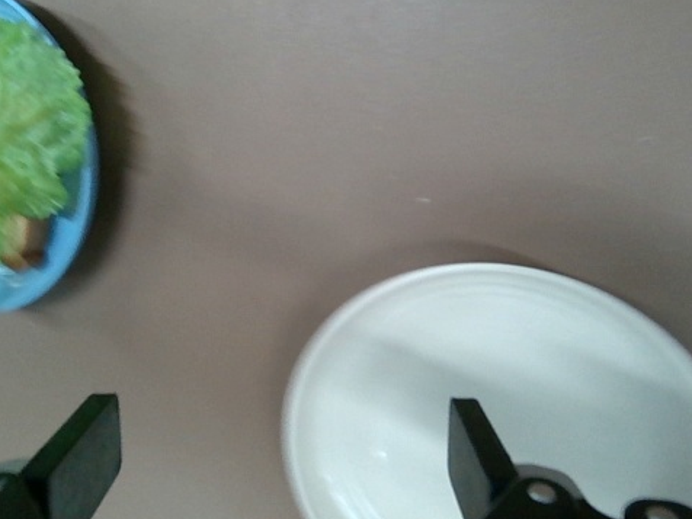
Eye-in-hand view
Looking down the gripper's axis, how far ahead of the tips is the white plate at (592,396)?
Roughly 8.3 centimetres.
Looking down the gripper's axis, how far ahead of the tips is the lettuce leaf?
Roughly 14.3 centimetres.
Looking at the image, how far left or right of the fingertips is the white plate at (592,396)?
13.2 centimetres right.
